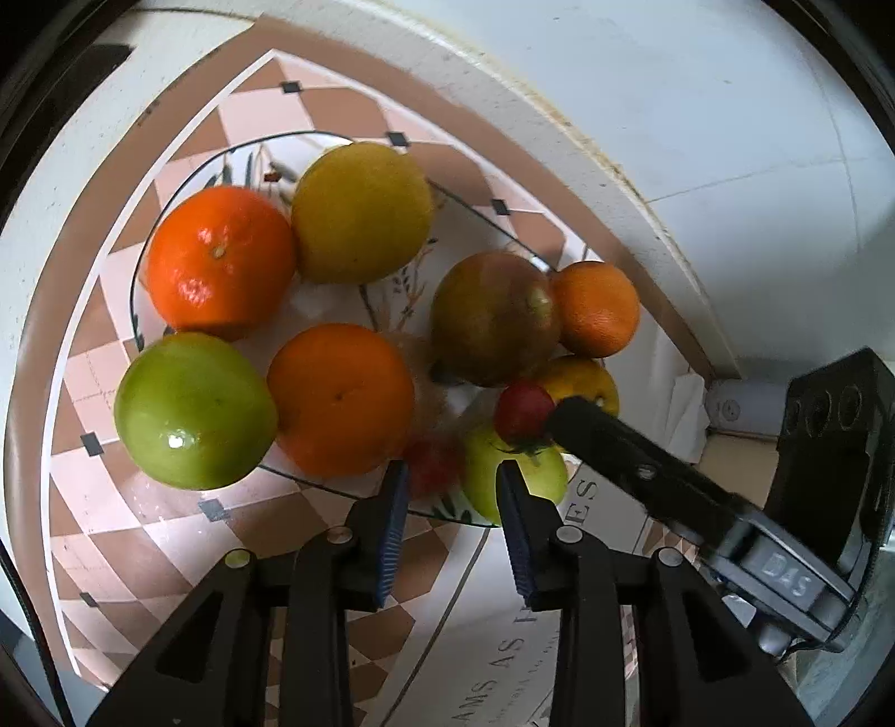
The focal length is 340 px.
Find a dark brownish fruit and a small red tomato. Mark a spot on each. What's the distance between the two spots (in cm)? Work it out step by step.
Dark brownish fruit: at (495, 319), depth ≈ 13.7 cm
Small red tomato: at (523, 407), depth ≈ 13.3 cm
Offset in the image plane ≈ 3.7 cm
Depth offset = 13.7 - 13.3 = 0.4 cm
Total distance = √(offset in the image plane² + depth offset²) = √(3.7² + 0.4²) = 3.7 cm
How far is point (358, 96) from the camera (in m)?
0.16
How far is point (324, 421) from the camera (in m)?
0.11
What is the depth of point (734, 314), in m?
0.28
